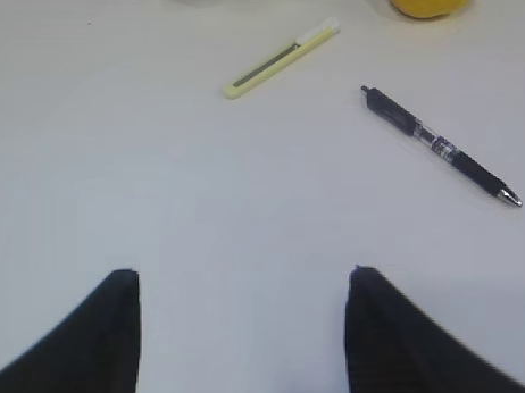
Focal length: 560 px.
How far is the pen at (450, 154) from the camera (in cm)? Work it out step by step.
Physical size ≈ 14.0 cm
Opposite edges: (364, 92), (521, 205)
Size in the image = √((521 - 364)² + (205 - 92)²) = 193 px
Distance from the camera = focal length · physical size / size in the image = 560 · 14.0 / 193 = 40.6 cm
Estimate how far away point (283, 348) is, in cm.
33.3
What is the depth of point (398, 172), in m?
0.407
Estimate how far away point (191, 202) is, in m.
0.398
